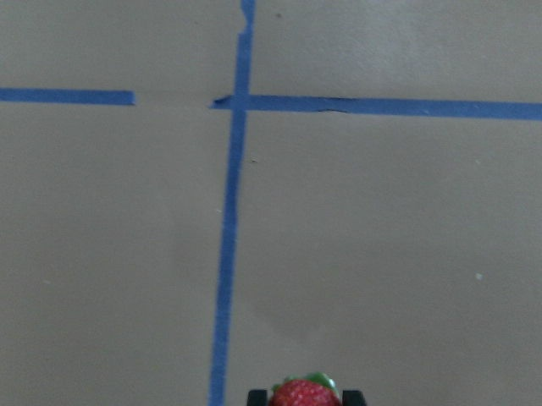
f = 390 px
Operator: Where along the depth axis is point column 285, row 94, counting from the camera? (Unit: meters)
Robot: 0.245 m
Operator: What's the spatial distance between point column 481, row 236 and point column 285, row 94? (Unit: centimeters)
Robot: 14.2 cm
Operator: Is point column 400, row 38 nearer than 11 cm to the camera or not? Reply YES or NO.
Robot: NO
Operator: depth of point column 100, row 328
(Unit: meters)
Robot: 0.248 m
